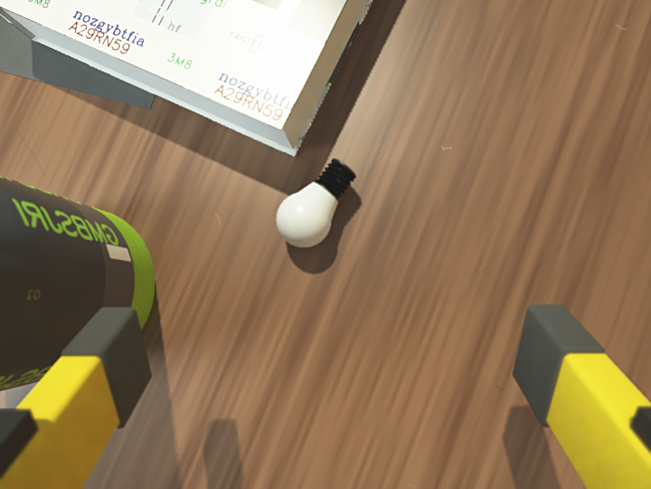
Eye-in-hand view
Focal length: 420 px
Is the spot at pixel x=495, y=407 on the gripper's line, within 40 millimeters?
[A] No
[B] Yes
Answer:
A
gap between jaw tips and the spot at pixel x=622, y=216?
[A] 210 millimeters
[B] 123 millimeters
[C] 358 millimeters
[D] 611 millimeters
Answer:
B
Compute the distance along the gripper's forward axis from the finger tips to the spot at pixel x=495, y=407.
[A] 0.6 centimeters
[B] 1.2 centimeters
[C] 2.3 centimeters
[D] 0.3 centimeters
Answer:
C
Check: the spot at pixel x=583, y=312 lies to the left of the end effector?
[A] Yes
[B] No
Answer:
B
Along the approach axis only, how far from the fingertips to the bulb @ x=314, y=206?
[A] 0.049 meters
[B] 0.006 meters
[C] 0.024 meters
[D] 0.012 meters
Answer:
A
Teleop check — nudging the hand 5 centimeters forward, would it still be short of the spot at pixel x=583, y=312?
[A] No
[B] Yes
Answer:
A
